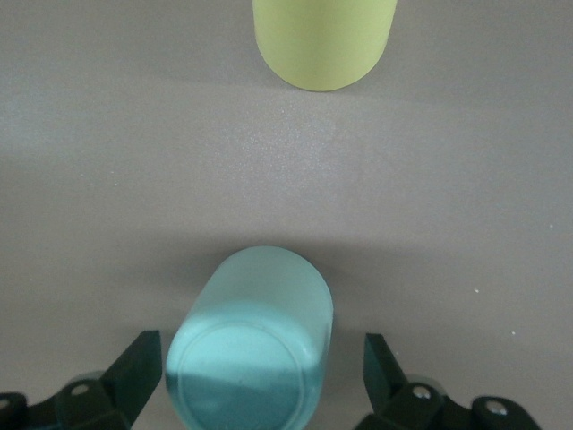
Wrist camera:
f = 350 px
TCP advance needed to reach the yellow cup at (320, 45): 6 mm.
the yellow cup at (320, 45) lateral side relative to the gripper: Right.
